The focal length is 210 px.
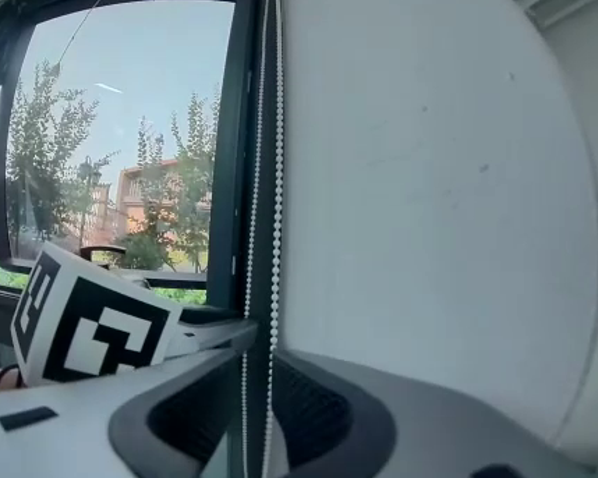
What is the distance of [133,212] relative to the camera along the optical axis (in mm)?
378

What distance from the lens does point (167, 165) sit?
1.283ft

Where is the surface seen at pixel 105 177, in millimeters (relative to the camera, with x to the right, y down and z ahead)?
(-426, -146, 341)

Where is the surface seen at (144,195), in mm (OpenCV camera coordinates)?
(-337, -100, 382)

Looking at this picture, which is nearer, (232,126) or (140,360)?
(140,360)

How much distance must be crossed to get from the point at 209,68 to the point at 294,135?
38.5 centimetres

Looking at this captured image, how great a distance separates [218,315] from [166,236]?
31.0 centimetres

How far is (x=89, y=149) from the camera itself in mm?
314

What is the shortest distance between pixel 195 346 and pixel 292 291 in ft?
0.334

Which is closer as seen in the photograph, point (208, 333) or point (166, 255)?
point (208, 333)

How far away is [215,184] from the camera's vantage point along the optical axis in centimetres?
24.5

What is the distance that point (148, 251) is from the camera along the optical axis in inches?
15.88

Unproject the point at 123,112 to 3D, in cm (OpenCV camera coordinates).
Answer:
(-38.0, -29.8, 33.1)

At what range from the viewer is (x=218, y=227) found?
243mm

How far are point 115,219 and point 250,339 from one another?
430mm

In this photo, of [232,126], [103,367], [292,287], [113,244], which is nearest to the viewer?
[103,367]

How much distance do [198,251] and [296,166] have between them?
13.46 inches

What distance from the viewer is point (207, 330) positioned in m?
0.151

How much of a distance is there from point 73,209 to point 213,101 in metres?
0.425

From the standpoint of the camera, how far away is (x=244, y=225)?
10.06 inches

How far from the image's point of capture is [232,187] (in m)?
0.252

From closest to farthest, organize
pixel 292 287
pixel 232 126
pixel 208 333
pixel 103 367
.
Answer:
pixel 103 367, pixel 208 333, pixel 292 287, pixel 232 126

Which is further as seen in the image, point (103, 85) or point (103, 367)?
point (103, 85)
